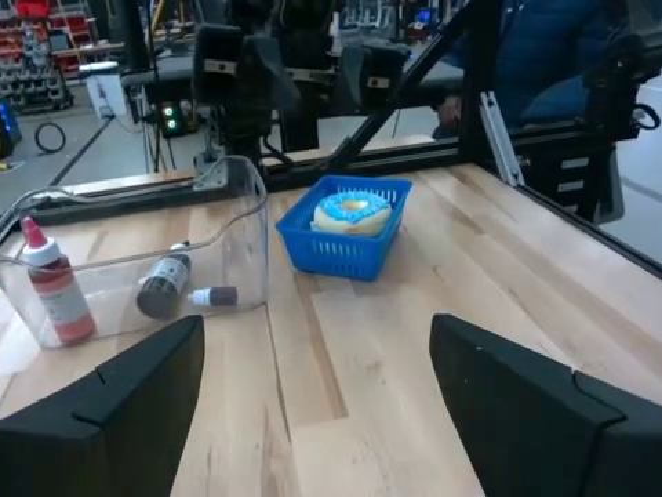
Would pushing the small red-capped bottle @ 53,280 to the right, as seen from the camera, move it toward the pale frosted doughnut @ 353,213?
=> yes
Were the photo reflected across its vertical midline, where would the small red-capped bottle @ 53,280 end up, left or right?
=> right
